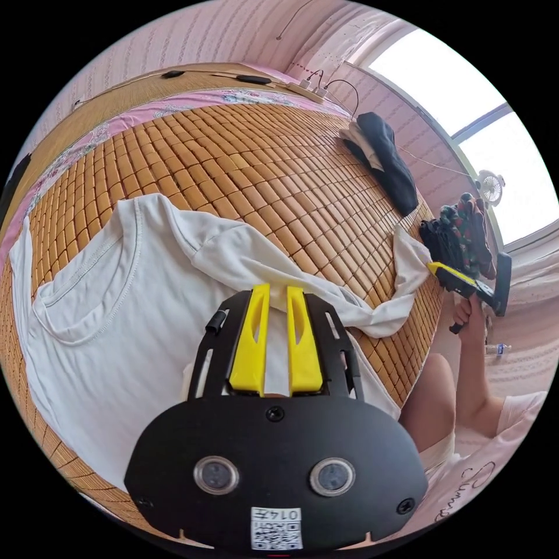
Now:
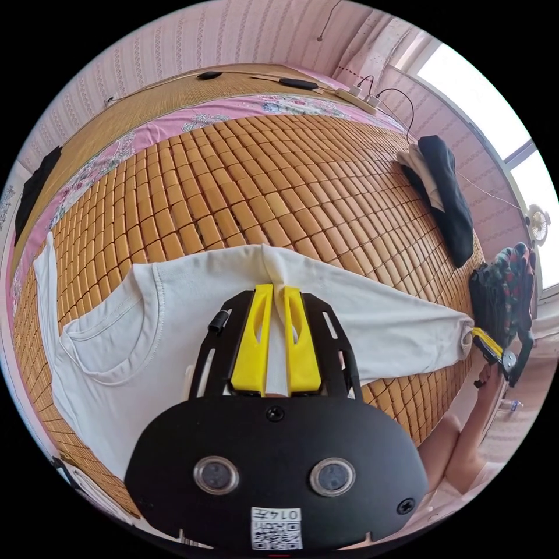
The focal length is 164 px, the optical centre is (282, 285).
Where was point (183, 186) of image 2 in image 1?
[160, 152]
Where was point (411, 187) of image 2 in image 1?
[353, 155]
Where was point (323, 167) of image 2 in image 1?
[275, 139]
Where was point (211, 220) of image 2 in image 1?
[186, 172]
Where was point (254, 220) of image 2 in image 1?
[222, 171]
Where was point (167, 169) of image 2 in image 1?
[145, 143]
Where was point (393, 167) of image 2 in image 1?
[336, 141]
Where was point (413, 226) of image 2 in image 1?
[356, 182]
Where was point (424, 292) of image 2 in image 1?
[374, 229]
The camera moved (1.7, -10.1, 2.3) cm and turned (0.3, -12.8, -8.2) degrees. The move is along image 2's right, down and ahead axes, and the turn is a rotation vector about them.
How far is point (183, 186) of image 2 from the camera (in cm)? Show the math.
In image 1: (160, 152)
Lens distortion: too large to triangulate
Depth ≈ 18.8 cm
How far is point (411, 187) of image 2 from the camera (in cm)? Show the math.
In image 1: (353, 155)
Lens distortion: too large to triangulate
Depth ≈ 30.3 cm
